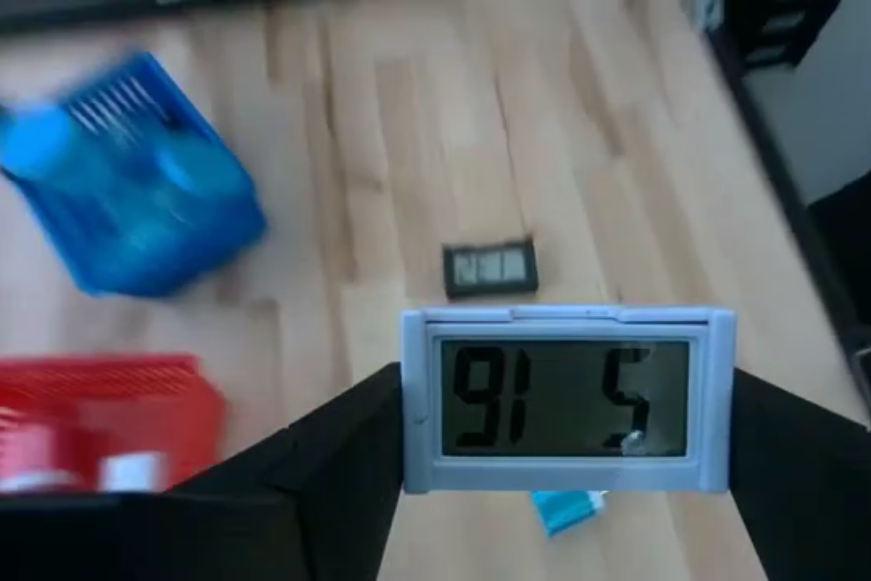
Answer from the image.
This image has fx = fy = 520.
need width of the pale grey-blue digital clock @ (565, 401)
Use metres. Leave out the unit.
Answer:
0.033
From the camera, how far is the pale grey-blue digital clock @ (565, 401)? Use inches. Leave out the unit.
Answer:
3.7
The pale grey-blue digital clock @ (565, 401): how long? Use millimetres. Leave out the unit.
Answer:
59
